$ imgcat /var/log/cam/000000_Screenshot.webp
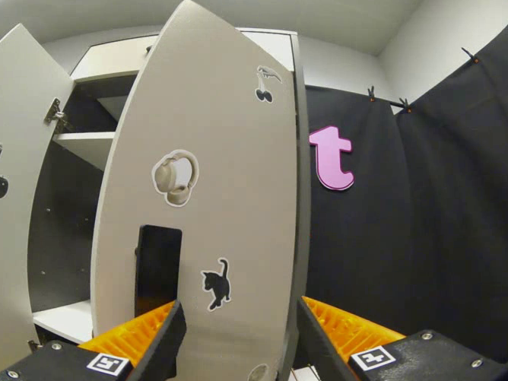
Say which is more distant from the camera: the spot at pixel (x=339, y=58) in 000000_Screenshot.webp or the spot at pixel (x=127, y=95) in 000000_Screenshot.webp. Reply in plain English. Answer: The spot at pixel (x=339, y=58) in 000000_Screenshot.webp is more distant.
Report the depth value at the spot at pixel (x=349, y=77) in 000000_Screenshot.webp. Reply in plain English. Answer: Roughly 1511 mm from the viewpoint.
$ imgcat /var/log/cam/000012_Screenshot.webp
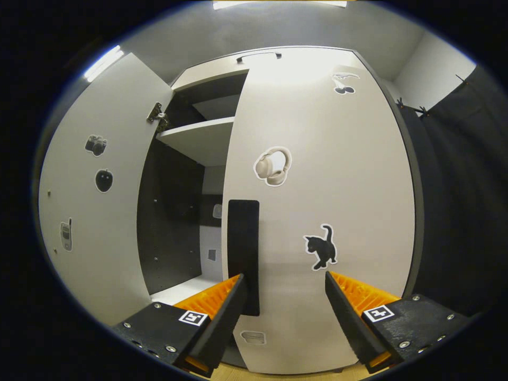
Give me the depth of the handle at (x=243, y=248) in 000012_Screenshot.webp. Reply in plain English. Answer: The depth is 156 mm.
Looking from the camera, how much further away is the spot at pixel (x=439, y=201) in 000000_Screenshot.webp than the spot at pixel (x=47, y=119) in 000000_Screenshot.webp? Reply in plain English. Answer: My estimate is 348 mm.
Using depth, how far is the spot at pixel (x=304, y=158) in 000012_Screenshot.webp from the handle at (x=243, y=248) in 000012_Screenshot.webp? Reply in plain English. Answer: Estimated: 136 mm.
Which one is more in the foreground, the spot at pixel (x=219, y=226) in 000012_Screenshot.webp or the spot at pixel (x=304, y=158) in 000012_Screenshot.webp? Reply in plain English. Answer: The spot at pixel (x=304, y=158) in 000012_Screenshot.webp is in front.
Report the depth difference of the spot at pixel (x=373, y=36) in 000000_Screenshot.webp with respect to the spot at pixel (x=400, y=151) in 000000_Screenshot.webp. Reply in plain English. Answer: 606 mm more distance.
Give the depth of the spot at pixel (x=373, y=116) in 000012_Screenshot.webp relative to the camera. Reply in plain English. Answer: 184 mm, roughly.
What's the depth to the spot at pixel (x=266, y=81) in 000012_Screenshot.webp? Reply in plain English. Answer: Depth: 254 mm.
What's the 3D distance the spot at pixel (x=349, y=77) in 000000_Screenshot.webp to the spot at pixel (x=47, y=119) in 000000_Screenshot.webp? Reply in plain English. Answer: Approximately 1804 mm.
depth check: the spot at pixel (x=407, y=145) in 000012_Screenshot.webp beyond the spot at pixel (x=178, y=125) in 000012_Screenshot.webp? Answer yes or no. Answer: No.
